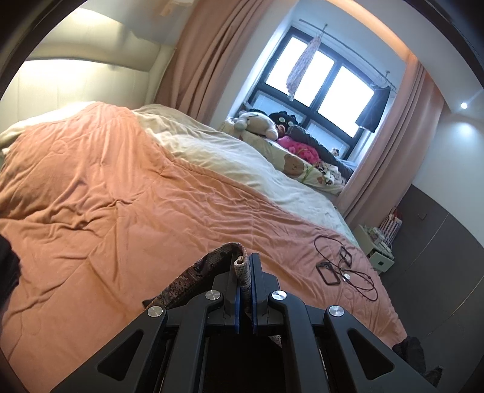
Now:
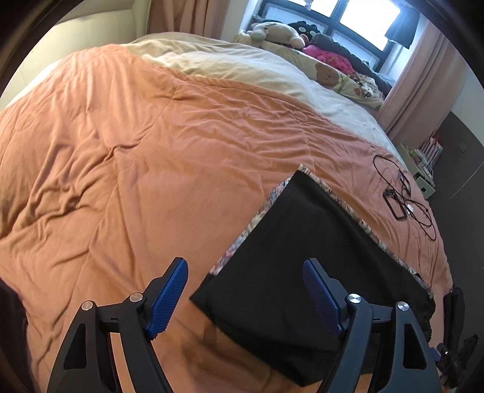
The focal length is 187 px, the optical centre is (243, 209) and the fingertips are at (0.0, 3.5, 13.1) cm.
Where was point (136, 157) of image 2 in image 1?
[130, 212]
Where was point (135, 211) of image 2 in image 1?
[124, 244]
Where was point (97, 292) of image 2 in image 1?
[86, 283]
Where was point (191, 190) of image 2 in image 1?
[161, 240]
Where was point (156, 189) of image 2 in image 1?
[139, 234]
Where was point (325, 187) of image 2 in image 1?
[249, 258]
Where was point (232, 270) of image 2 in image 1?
[179, 294]
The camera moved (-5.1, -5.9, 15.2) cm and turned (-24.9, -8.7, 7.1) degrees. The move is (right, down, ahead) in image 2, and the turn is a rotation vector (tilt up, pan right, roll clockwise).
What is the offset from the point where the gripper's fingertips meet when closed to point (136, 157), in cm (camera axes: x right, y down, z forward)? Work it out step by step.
Same point in image 1: (130, 212)
Lens distortion: too large to triangulate
Estimated depth ≈ 27.0 cm
Right of the camera ≈ -18.0 cm
Down from the camera ≈ -8.8 cm
From the fingertips = (right, down, depth) - fingertips = (-18.0, -8.8, 27.0) - (0.0, 3.5, 13.1) = (-18.0, -12.3, 13.9) cm
If I closed now, would that point be between the fingertips? no
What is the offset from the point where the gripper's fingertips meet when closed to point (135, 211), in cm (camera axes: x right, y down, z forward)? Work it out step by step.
Same point in image 1: (124, 244)
Lens distortion: too large to triangulate
Estimated depth ≈ 22.9 cm
Right of the camera ≈ -15.1 cm
Down from the camera ≈ 0.2 cm
From the fingertips = (right, down, depth) - fingertips = (-15.1, 0.2, 22.9) - (0.0, 3.5, 13.1) = (-15.1, -3.3, 9.8) cm
If I closed now, would that point be between the fingertips? no
